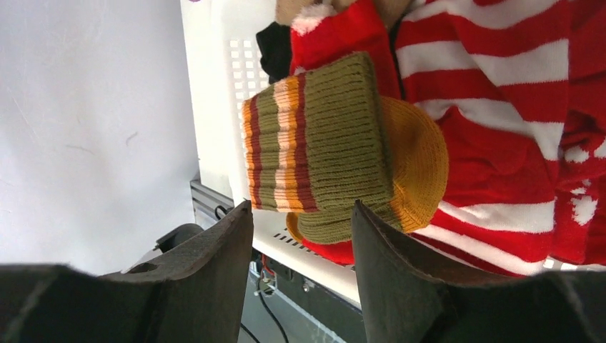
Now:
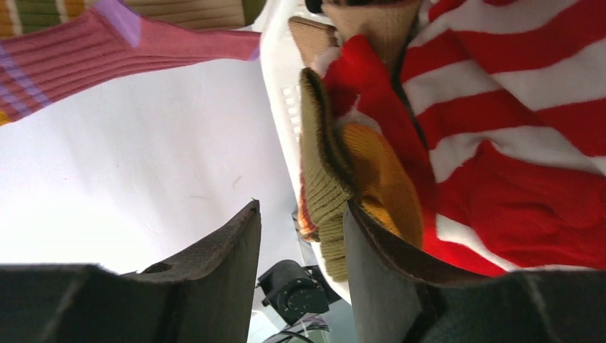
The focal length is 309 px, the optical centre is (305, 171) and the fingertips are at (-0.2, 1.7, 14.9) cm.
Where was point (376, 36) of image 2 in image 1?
[382, 2]
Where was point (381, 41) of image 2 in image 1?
[386, 8]
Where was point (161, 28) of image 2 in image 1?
out of view
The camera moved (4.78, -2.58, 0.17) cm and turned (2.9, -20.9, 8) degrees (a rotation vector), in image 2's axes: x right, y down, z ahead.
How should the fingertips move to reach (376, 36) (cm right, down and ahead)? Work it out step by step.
Same point in image 1: (382, 2)
Lens distortion: small
Without the rotation = (382, 2) rotated by (-2.9, 20.9, -8) degrees = (486, -22)
Shift in x = 486 - 376 = 110 px
Pixels from centre = 486 - 305 = 181 px
Depth = (focal length * move right - pixels from centre * move ahead) / shift = (309 * 4.78 - 181 * 0.17) / 110 = (1477.02 - 30.77) / 110 = 1446.25 / 110 = 13.1 cm
Right of the camera = (x - centre x) * depth / focal length = (376 - 305) * 13.1 / 309 = 3.0 cm
Down from the camera = (y - centre y) * depth / focal length = (36 - 171) * 13.1 / 309 = -5.7 cm
From the fingertips = (right, down, depth) - fingertips = (3.0, -5.7, 13.1) - (-0.2, 1.7, 14.9) = (3.2, -7.4, -1.8) cm
Would closing now pinch that exact spot? no
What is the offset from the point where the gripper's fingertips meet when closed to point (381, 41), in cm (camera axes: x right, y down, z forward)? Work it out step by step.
Same point in image 1: (386, 8)
Lens distortion: small
Without the rotation = (386, 8) rotated by (-2.9, 20.9, -8) degrees = (493, -17)
Shift in x = 493 - 381 = 112 px
Pixels from centre = 493 - 305 = 188 px
Depth = (focal length * move right - pixels from centre * move ahead) / shift = (309 * 4.78 - 188 * 0.17) / 112 = (1477.02 - 31.96) / 112 = 1445.06 / 112 = 12.9 cm
Right of the camera = (x - centre x) * depth / focal length = (381 - 305) * 12.9 / 309 = 3.2 cm
Down from the camera = (y - centre y) * depth / focal length = (41 - 171) * 12.9 / 309 = -5.4 cm
From the fingertips = (right, down, depth) - fingertips = (3.2, -5.4, 12.9) - (-0.2, 1.7, 14.9) = (3.4, -7.1, -2.0) cm
Would closing now pinch that exact spot? no
